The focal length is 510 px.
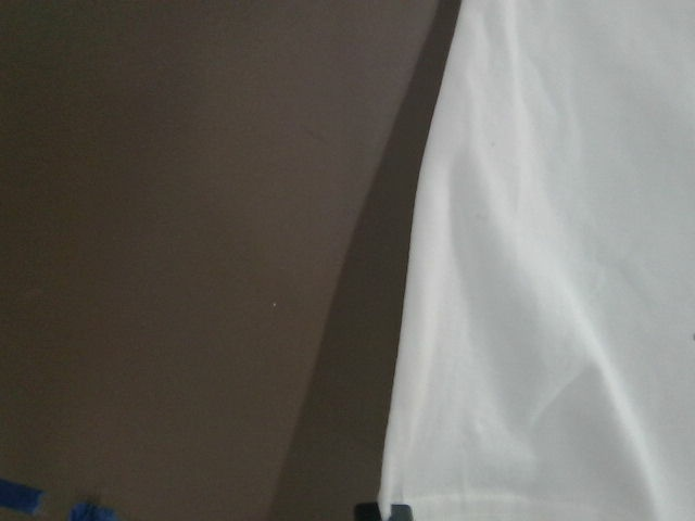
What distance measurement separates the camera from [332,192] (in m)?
0.19

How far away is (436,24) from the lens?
0.641 ft

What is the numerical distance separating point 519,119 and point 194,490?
0.19m

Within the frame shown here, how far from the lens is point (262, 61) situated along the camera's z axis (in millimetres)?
194

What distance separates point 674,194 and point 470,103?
3.48 inches

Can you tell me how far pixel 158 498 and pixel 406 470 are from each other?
3.77 inches

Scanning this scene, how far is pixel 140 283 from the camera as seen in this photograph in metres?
0.19

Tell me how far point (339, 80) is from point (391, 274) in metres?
0.08

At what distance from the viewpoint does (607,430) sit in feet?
0.64

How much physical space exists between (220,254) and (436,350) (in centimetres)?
9.0

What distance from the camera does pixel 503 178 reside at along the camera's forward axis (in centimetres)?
19.6

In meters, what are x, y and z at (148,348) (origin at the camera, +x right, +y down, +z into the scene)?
(-0.076, 0.032, 0.191)

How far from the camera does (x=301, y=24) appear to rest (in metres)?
0.19

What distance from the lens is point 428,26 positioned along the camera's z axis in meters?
0.20

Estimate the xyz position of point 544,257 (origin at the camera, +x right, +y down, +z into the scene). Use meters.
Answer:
(0.076, -0.002, 0.196)

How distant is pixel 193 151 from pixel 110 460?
0.399 ft

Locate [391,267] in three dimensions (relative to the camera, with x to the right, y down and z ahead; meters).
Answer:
(0.017, 0.002, 0.195)

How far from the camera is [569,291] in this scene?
196mm
